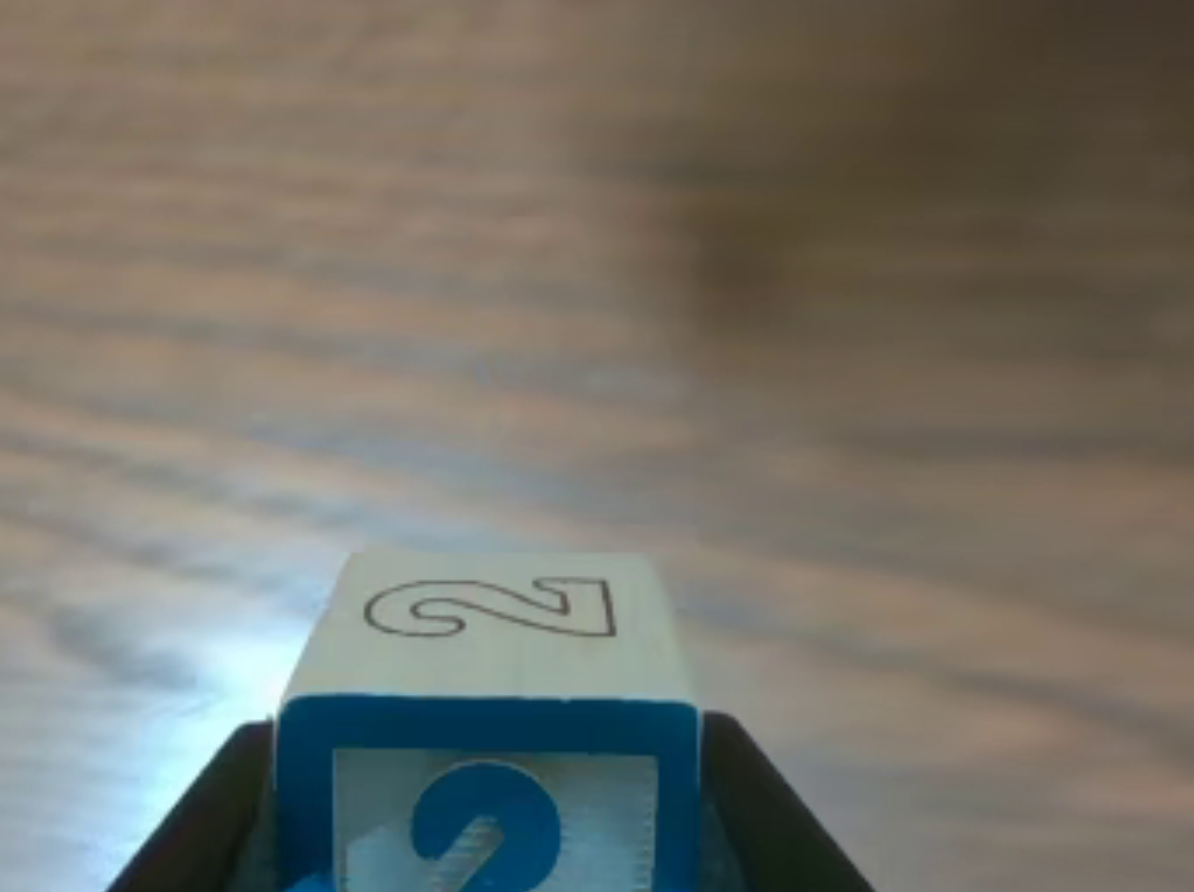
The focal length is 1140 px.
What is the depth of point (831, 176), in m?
0.169
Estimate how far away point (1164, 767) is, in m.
0.164
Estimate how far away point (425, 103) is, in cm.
18.1
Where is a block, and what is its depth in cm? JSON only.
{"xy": [488, 729], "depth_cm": 7.6}
